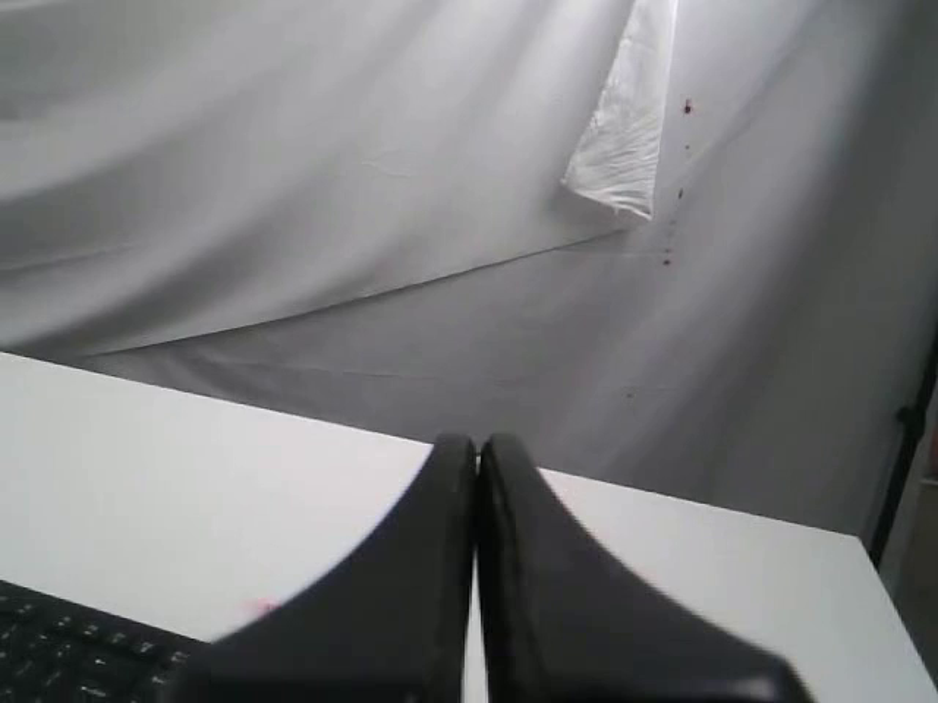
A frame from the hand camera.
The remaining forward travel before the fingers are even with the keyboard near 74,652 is 241 millimetres.
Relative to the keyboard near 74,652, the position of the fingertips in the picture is higher.
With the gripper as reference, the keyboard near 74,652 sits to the left.
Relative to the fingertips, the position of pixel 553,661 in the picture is lower.
